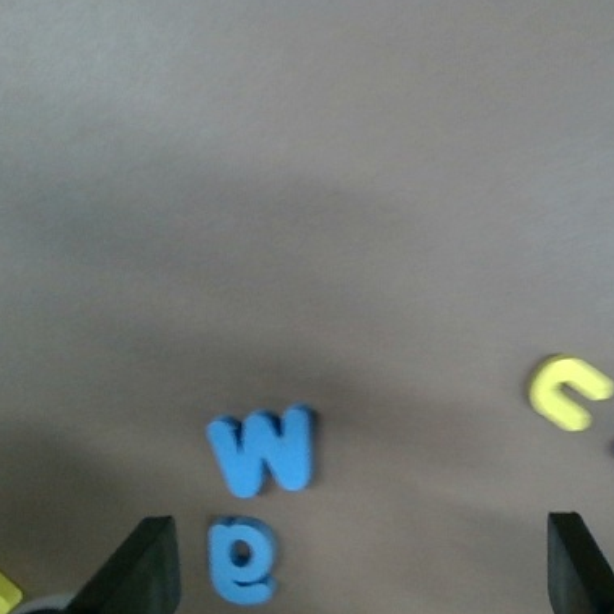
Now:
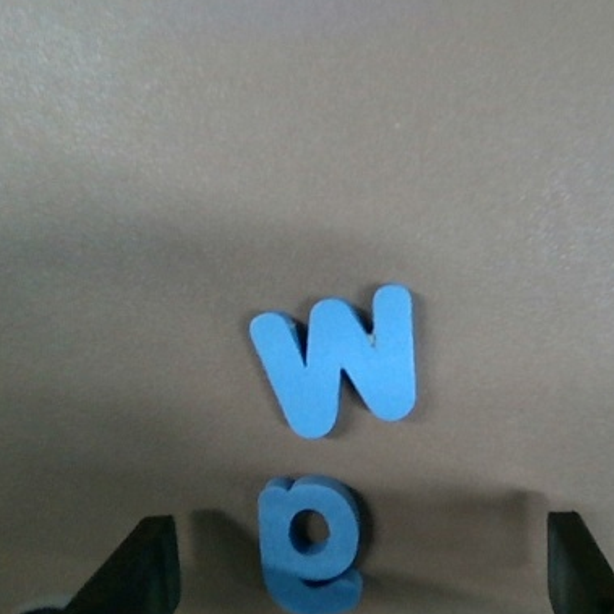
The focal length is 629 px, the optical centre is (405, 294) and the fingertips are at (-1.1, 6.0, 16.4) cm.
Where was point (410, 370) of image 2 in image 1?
[306, 460]
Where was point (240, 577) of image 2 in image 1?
[199, 576]
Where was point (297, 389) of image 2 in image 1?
[234, 468]
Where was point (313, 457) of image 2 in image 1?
[244, 509]
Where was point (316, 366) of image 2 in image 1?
[246, 455]
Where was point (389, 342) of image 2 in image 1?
[292, 443]
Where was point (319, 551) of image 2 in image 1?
[246, 565]
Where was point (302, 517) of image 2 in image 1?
[236, 544]
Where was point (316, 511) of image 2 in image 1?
[245, 541]
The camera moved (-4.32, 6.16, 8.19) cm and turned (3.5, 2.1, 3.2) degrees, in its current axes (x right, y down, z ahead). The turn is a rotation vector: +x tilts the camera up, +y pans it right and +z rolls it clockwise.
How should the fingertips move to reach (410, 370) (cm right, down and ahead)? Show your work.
In image 1: (306, 460)
Lens distortion: small
Corrected for the turn = (306, 460) rotated by (-3.5, -2.1, -3.2) degrees = (291, 509)
Parallax in y = 509 - 370 = 139 px
Pixels from centre = 509 - 294 = 215 px
Depth = (focal length * move down - pixels from centre * move ahead) / parallax = (629 * 6.16 - 215 * 8.19) / 139 = (3874.64 - 1760.85) / 139 = 2113.79 / 139 = 15.2 cm
Right of the camera = (x - centre x) * depth / focal length = (410 - 405) * 15.2 / 629 = 0.1 cm
Down from the camera = (y - centre y) * depth / focal length = (370 - 294) * 15.2 / 629 = 1.8 cm
Offset = (right, down, depth) - fingertips = (0.1, 1.8, 15.2) - (-1.1, 6.0, 16.4) = (1.2, -4.2, -1.2) cm
Would the fingertips close on that exact spot? no
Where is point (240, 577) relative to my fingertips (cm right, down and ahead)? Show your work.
In image 1: (199, 576)
Lens distortion: small
Corrected for the turn = (199, 576) rotated by (-3.5, -2.1, -3.2) degrees = (184, 640)
Parallax in y = 640 - 577 = 63 px
Pixels from centre = 640 - 294 = 346 px
Depth = (focal length * move down - pixels from centre * move ahead) / parallax = (629 * 6.16 - 346 * 8.19) / 63 = (3874.64 - 2833.74) / 63 = 1040.9 / 63 = 16.5 cm
Right of the camera = (x - centre x) * depth / focal length = (240 - 405) * 16.5 / 629 = -4.3 cm
Down from the camera = (y - centre y) * depth / focal length = (577 - 294) * 16.5 / 629 = 7.4 cm
Offset = (right, down, depth) - fingertips = (-4.3, 7.4, 16.5) - (-1.1, 6.0, 16.4) = (-3.2, 1.4, 0.1) cm
Would the fingertips close on that exact spot? maybe
